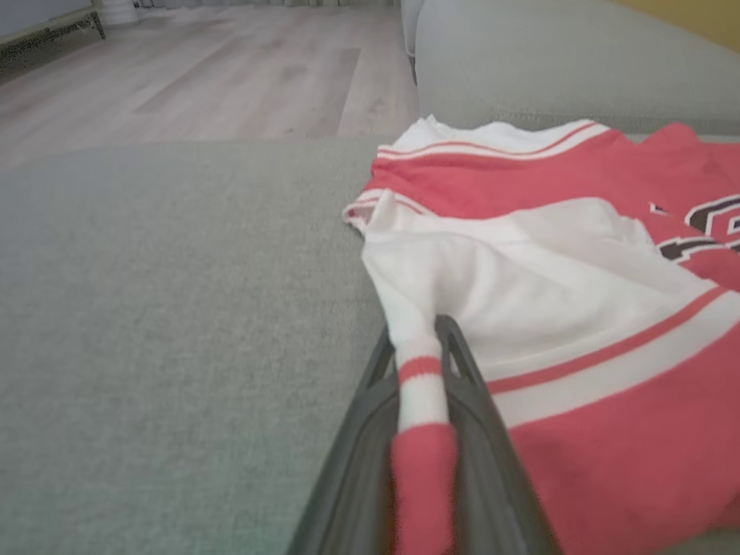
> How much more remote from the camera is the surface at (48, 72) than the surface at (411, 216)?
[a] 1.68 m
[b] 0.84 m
a
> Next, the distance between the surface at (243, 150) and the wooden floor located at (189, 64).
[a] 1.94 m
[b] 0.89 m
a
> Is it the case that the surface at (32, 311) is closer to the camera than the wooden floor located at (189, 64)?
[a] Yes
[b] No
a
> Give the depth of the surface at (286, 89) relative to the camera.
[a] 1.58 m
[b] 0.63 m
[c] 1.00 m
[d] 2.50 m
a
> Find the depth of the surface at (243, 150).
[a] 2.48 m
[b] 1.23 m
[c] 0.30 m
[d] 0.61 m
c
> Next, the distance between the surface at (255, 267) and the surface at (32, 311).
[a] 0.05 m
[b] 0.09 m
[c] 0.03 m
b
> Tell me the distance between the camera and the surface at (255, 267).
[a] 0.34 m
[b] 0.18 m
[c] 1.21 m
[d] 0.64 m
b
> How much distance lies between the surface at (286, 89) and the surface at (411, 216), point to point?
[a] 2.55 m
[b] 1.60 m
b
